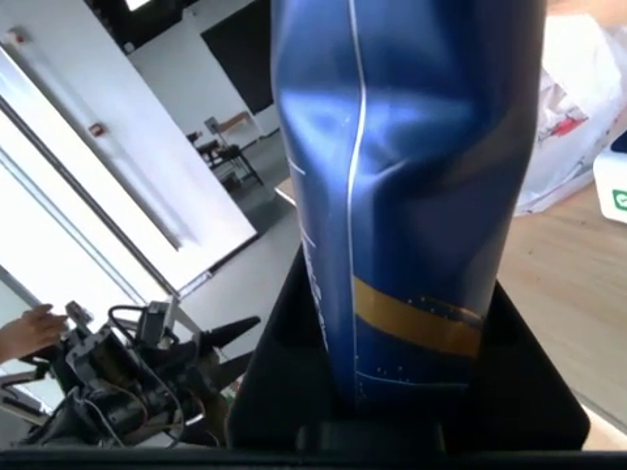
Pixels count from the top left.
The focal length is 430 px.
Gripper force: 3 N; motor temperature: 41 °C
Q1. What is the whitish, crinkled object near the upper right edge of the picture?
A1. A plastic bag

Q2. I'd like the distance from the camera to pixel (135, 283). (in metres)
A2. 3.64 m

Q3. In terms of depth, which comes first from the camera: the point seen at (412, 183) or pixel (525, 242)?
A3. the point seen at (412, 183)

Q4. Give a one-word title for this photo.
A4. Grasped

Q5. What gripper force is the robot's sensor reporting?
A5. The gripper force is 3 N.

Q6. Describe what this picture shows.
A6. A shiny packet is held up close to the camera above a wooden surface, with a tilted view of a room and some black equipment behind it.

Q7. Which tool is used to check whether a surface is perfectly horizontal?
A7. A spirit level

